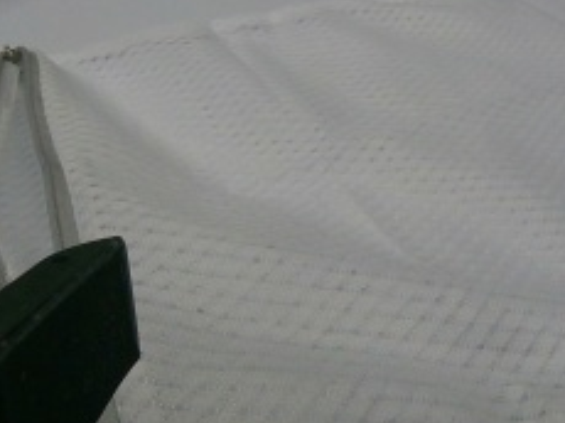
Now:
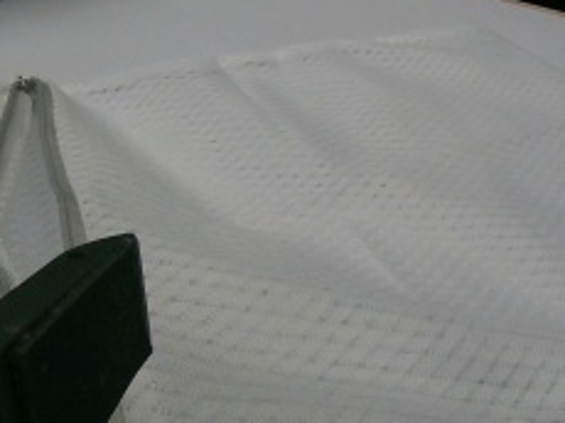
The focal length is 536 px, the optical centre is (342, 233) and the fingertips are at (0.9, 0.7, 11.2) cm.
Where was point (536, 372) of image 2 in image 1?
[538, 336]
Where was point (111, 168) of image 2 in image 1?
[99, 137]
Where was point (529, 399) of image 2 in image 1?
[530, 364]
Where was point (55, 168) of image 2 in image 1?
[41, 138]
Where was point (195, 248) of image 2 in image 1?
[185, 216]
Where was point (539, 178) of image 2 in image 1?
[543, 137]
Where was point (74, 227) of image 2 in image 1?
[60, 197]
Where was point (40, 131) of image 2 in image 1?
[27, 102]
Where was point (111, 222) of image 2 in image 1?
[98, 191]
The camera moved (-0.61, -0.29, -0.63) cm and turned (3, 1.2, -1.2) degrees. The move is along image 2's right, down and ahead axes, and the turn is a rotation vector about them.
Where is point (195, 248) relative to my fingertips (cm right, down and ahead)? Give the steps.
Same point in image 1: (185, 216)
Lens distortion: small
Without the rotation = (185, 216) rotated by (-3, -1.2, 1.2) degrees = (173, 241)
Shift in x = 173 - 195 = -22 px
Pixels from centre = 173 - 342 = -169 px
Depth = (focal length * move right - pixels from centre * move ahead) / shift = (536 * (-0.61) - (-169) * (-0.63)) / (-22) = (-326.96 - 106.47) / (-22) = -433.43 / (-22) = 19.7 cm
Right of the camera = (x - centre x) * depth / focal length = (195 - 342) * 19.7 / 536 = -5.4 cm
Down from the camera = (y - centre y) * depth / focal length = (248 - 233) * 19.7 / 536 = 0.6 cm
From the fingertips = (right, down, depth) - fingertips = (-5.4, 0.6, 19.7) - (0.9, 0.7, 11.2) = (-6.3, -0.1, 8.5) cm
Would the fingertips close on that exact spot? no
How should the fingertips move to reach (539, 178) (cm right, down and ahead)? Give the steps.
Same point in image 1: (543, 137)
Lens distortion: small
Without the rotation = (543, 137) rotated by (-3, -1.2, 1.2) degrees = (530, 170)
Shift in x = 530 - 539 = -9 px, too small to triangulate
Estimated depth ~ 25.5 cm
Right of the camera = (x - centre x) * depth / focal length = (539 - 342) * 25.5 / 536 = 9.4 cm
Down from the camera = (y - centre y) * depth / focal length = (178 - 233) * 25.5 / 536 = -2.6 cm
From the fingertips = (right, down, depth) - fingertips = (9.4, -2.6, 25.5) - (0.9, 0.7, 11.2) = (8.5, -3.3, 14.3) cm
Would the fingertips close on that exact spot? no
